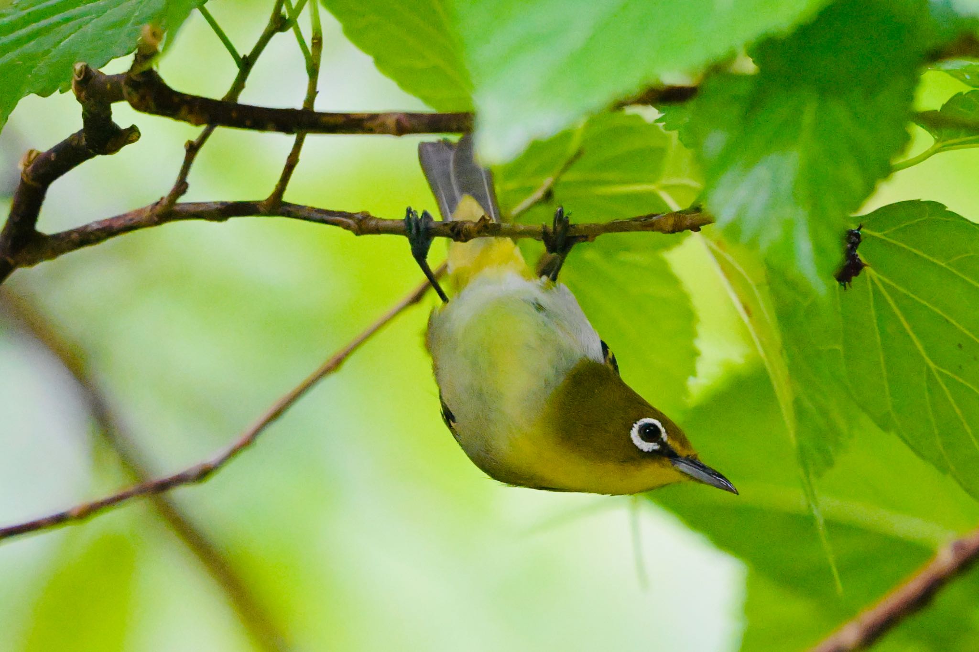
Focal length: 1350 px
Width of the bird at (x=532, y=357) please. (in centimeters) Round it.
5 cm
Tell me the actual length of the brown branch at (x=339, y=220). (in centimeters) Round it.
15 cm
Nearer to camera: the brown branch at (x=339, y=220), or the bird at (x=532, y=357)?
The brown branch
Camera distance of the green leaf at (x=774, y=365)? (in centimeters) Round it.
29 cm
